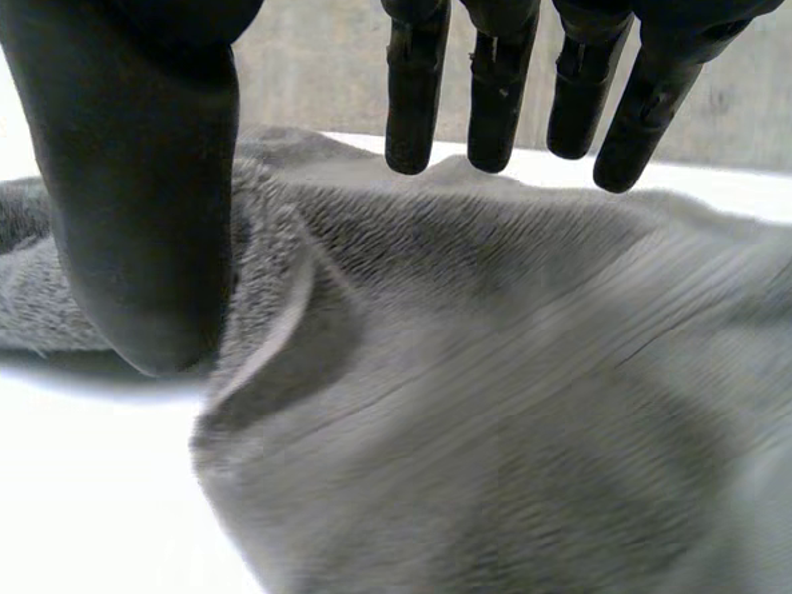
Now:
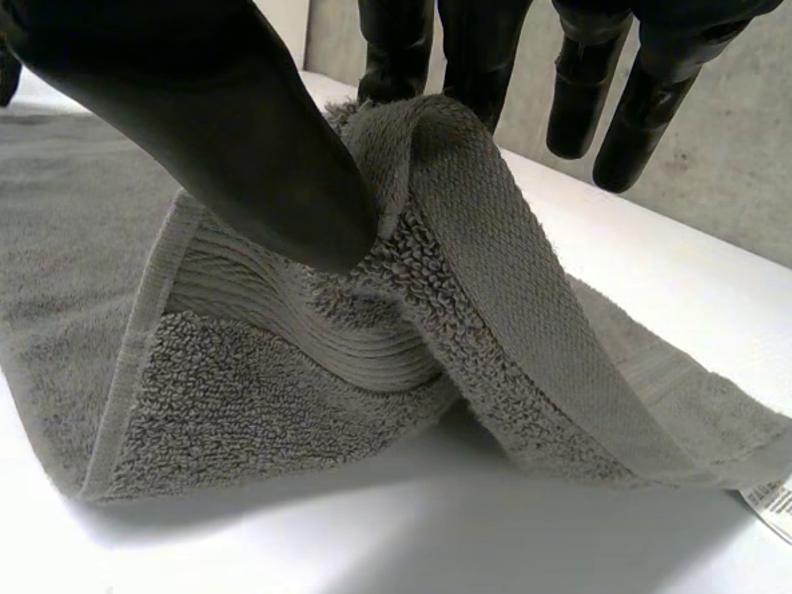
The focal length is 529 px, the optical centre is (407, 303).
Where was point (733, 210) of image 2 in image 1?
out of view
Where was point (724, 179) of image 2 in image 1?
[777, 107]
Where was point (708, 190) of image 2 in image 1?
[760, 124]
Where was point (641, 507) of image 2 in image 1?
out of view
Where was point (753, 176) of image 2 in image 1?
out of view
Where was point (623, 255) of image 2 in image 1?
[747, 208]
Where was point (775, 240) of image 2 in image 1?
out of view
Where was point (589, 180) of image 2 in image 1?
hidden
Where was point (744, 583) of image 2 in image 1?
out of view
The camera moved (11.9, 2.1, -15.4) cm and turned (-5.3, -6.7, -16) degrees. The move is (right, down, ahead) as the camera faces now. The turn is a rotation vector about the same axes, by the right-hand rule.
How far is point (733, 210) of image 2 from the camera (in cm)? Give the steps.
Same point in image 1: out of view, so can't triangulate
Estimated depth ~ 65.1 cm
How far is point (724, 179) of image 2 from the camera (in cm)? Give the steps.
Same point in image 1: (777, 107)
Lens distortion: small
Without the rotation = (777, 107) rotated by (5.3, 6.7, 16) degrees = (946, 162)
Shift in x = 946 - 724 = 222 px
Pixels from centre = 946 - 407 = 539 px
Depth = (focal length * move right - pixels from centre * move ahead) / shift = (529 * 11.9 - 539 * (-15.4)) / 222 = (6295.1 - (-8300.6)) / 222 = 14595.7 / 222 = 65.7 cm
